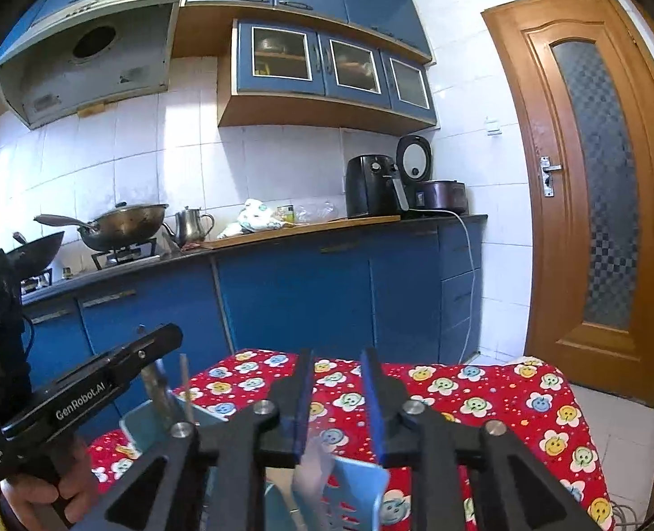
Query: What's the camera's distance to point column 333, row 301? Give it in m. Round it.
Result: I'd estimate 0.82 m.
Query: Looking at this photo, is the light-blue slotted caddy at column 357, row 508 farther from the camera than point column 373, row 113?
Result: No.
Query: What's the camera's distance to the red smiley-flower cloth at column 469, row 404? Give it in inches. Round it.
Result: Somewhere near 11 in.
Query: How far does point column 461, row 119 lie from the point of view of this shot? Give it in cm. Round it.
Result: Somewhere near 120 cm.
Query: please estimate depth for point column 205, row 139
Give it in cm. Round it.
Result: Approximately 103 cm.
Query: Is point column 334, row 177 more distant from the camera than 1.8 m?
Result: No.
